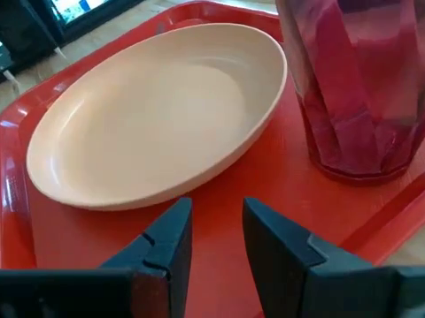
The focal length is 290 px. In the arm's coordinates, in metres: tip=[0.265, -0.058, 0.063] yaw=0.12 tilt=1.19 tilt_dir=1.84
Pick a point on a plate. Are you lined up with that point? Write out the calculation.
Plate: pixel (157, 124)
Where the gripper would land, going straight down: (260, 288)
Offset right in the image ≈ -0.072 m
Offset up in the image ≈ 0.164 m
Image right, in the arm's axes = (cos(yaw), sin(yaw)) = (cos(0.12), sin(0.12)) = (0.993, 0.120)
Image up, in the arm's axes = (-sin(yaw), cos(yaw)) = (-0.120, 0.993)
Move = offset right × image right + offset up × image up = -0.072 × (0.993, 0.120) + 0.164 × (-0.120, 0.993) = (-0.091, 0.154) m
Target = tip + move = (0.265, -0.058) + (-0.091, 0.154) = (0.174, 0.096) m
Length of the move = √((-0.091)² + 0.154²) = 0.179 m
Lined up (within 0.02 m)? 0.179 ≥ 0.02, so no
